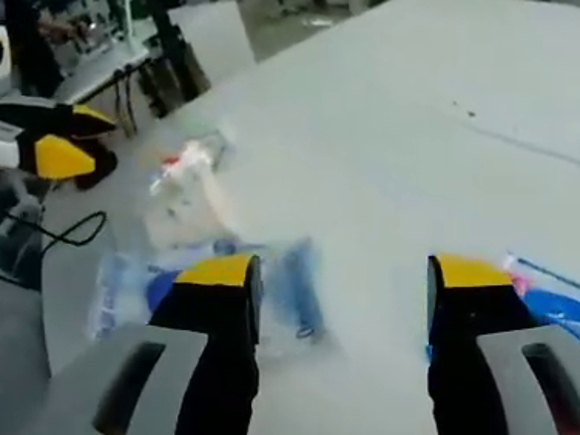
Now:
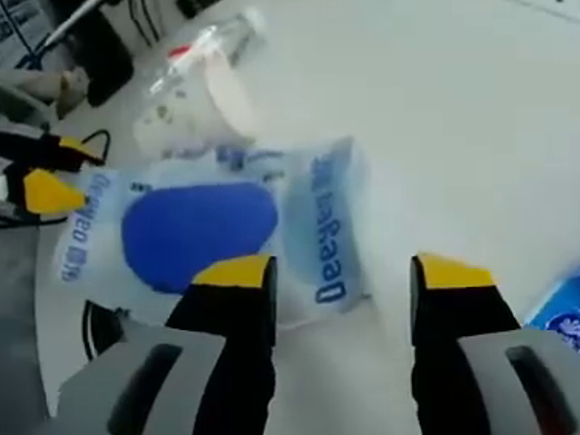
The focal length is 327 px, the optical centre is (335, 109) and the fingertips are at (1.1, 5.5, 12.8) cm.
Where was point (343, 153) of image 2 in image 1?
[305, 247]
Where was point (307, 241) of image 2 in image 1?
[286, 303]
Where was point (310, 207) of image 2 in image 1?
[286, 282]
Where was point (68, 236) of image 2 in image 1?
[99, 303]
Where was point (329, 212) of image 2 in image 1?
[299, 285]
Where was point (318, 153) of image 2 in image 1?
[287, 246]
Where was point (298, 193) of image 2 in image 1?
[276, 274]
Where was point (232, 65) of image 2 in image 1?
[213, 172]
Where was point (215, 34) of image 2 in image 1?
[198, 148]
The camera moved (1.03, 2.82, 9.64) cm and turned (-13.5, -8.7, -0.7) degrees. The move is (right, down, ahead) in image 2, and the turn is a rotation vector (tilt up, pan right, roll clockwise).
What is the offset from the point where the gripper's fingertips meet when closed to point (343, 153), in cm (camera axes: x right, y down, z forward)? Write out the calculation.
In image 1: (305, 247)
Lens distortion: too large to triangulate
Depth ~ 17.9 cm
Right of the camera = (x - centre x) * depth / focal length = (343 - 335) * 17.9 / 327 = 0.4 cm
Down from the camera = (y - centre y) * depth / focal length = (153 - 109) * 17.9 / 327 = 2.4 cm
From the fingertips = (right, down, depth) - fingertips = (0.4, 2.4, 17.9) - (1.1, 5.5, 12.8) = (-0.7, -3.1, 5.1) cm
Between the fingers? no
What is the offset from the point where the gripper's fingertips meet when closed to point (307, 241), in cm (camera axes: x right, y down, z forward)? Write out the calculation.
In image 1: (286, 303)
Lens distortion: too large to triangulate
Depth ~ 14.9 cm
Right of the camera ~ -1.4 cm
Down from the camera ~ 6.4 cm
From the fingertips = (right, down, depth) - fingertips = (-1.4, 6.4, 14.9) - (1.1, 5.5, 12.8) = (-2.5, 0.9, 2.1) cm
Between the fingers? no
